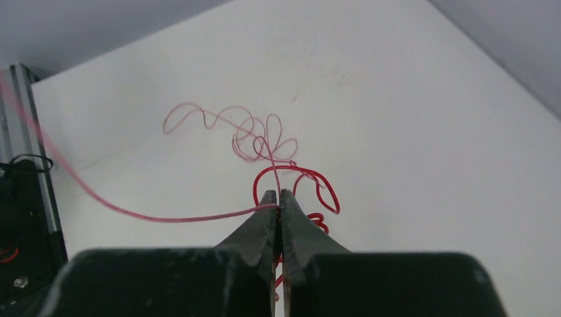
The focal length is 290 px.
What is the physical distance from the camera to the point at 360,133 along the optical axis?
42.7 centimetres

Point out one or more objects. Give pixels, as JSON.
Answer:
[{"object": "red cable", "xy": [132, 213]}]

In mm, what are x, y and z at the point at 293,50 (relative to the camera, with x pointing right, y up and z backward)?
(22, 187, -498)

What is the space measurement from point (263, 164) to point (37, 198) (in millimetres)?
331

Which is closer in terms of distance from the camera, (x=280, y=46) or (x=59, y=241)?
(x=59, y=241)

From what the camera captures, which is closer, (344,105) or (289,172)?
(289,172)

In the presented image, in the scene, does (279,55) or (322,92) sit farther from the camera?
(279,55)

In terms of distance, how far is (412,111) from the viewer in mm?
436

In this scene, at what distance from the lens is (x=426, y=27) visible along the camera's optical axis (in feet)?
1.640

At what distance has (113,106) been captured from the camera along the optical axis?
476mm

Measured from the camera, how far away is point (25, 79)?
0.516 meters

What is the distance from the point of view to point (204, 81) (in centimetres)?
48.4

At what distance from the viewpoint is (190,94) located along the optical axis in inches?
18.69

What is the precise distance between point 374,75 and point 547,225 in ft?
1.008

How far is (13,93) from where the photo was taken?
0.502 meters

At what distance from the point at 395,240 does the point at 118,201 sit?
0.383 meters

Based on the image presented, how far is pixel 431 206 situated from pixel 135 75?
511mm

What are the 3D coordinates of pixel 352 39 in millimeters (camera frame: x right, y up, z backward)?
(124, 207, -499)
